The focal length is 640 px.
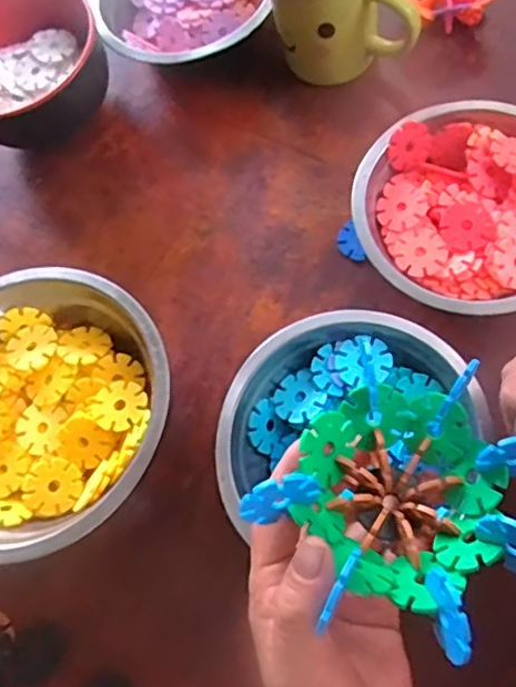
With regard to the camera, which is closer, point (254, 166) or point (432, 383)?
point (432, 383)

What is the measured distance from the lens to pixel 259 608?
27.1 centimetres

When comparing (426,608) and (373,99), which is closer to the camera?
(426,608)

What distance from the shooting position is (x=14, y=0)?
460 millimetres

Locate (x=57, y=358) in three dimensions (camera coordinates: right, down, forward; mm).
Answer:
(-122, 8, 409)

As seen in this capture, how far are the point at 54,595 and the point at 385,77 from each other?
41.3 centimetres

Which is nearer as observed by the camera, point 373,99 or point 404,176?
point 404,176

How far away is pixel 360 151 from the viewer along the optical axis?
1.460 ft

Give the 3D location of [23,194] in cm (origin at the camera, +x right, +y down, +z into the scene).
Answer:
(-16.9, -11.0, 48.4)

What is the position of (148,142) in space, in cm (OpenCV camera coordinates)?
(-8.0, -15.0, 47.7)

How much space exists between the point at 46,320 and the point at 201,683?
235mm

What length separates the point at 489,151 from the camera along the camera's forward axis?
0.381 metres

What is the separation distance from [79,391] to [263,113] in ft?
0.781

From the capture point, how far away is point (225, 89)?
1.580ft

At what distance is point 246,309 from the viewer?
16.50 inches

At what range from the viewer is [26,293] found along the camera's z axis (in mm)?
408

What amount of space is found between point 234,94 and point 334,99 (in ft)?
0.251

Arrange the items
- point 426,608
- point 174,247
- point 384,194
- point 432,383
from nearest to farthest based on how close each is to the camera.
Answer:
point 426,608 < point 432,383 < point 384,194 < point 174,247

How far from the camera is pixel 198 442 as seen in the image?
1.312 ft

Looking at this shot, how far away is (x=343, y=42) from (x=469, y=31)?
0.115m

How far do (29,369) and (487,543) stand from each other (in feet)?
0.957

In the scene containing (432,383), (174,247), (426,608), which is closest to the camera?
(426,608)

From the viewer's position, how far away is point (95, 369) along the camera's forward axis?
40.6cm
